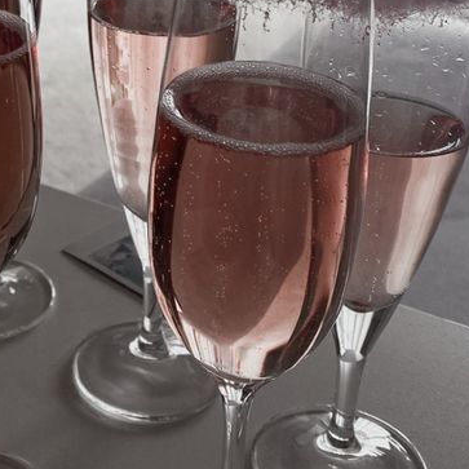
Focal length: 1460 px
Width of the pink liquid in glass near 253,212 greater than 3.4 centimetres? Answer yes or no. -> Yes
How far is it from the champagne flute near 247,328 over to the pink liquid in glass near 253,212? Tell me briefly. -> Estimated: 3.6 centimetres.
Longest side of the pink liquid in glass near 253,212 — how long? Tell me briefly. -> About 8.8 centimetres, I think.
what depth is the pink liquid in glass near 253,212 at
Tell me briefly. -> About 39.9 centimetres from the camera.
